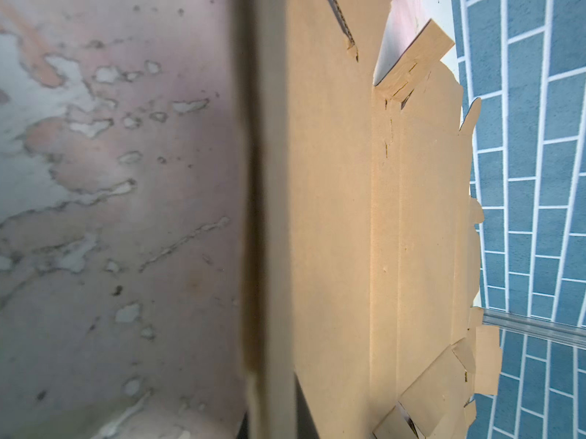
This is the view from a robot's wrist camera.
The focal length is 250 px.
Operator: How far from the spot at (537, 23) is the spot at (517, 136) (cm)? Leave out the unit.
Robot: 14.8
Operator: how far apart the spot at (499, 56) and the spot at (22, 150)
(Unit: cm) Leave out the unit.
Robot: 54.2
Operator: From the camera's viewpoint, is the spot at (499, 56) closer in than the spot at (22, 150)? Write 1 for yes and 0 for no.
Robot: 0
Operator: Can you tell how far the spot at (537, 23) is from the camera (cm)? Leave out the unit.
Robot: 36.8
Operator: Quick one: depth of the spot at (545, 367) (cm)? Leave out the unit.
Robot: 61.6
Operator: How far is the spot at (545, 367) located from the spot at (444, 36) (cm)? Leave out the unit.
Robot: 79.7
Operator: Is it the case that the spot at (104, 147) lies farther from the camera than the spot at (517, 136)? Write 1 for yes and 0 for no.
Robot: 0
